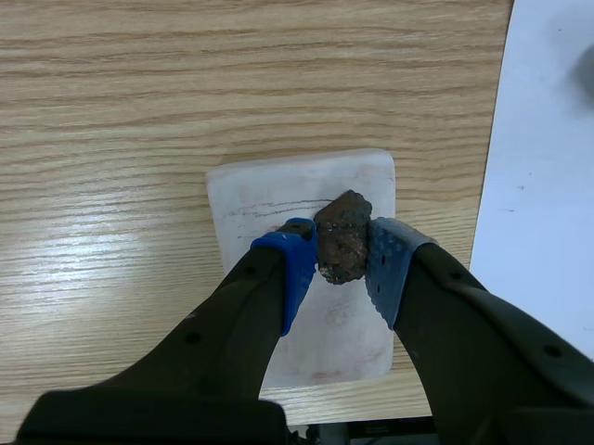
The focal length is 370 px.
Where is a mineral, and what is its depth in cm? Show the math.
Pixel: (343, 239)
Opposite edges: (317, 237), (368, 237)
Size in pixels = 368 - 317 = 51 px
True size ≈ 1.9 cm
Depth = focal length · true size / size in pixels = 370 · 1.9 / 51 = 13.8 cm
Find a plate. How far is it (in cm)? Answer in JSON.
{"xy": [279, 190], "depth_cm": 12.2}
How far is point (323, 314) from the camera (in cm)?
14.3
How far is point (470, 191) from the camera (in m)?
0.135
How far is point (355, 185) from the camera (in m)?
0.122
